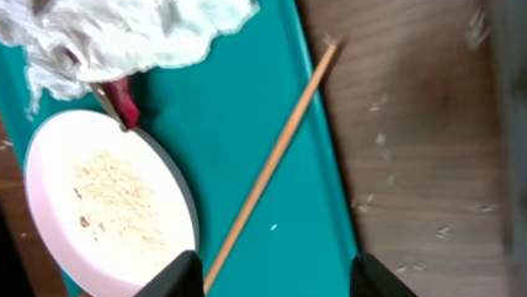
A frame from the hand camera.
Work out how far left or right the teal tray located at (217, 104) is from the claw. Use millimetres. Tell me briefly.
43 mm to the left, more or less.

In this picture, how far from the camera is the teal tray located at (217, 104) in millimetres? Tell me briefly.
Depth: 291 mm.

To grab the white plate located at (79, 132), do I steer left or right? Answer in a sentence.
I'm going with left.

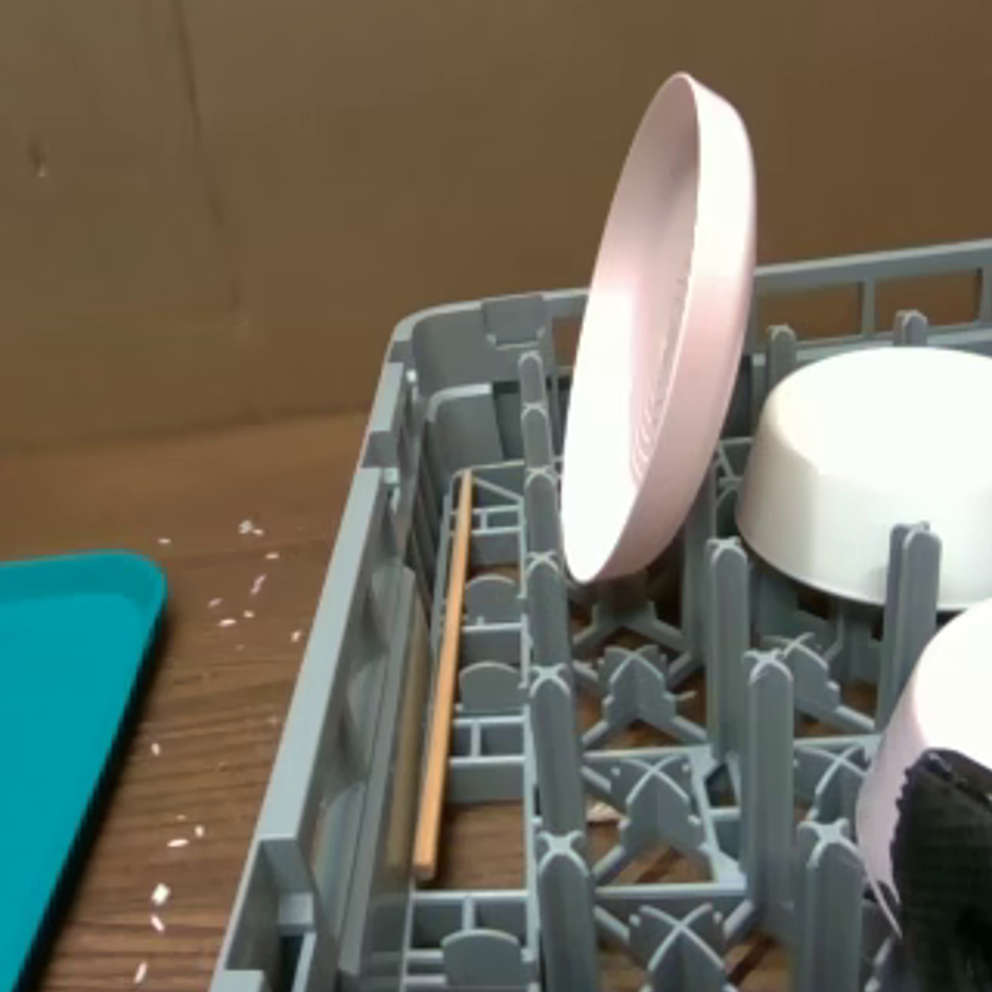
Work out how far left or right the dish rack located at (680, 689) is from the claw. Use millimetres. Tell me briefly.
94 mm to the right, more or less.

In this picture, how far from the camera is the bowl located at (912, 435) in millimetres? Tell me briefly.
Depth: 319 mm.

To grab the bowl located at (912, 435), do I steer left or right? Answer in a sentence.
I'm going with right.

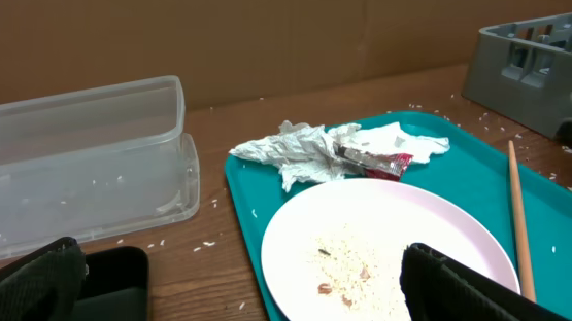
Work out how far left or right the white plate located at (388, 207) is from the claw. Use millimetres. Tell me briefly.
139 mm to the right, more or less.

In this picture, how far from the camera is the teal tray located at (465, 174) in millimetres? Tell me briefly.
Depth: 368 mm.

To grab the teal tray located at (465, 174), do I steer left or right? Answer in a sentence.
I'm going with right.

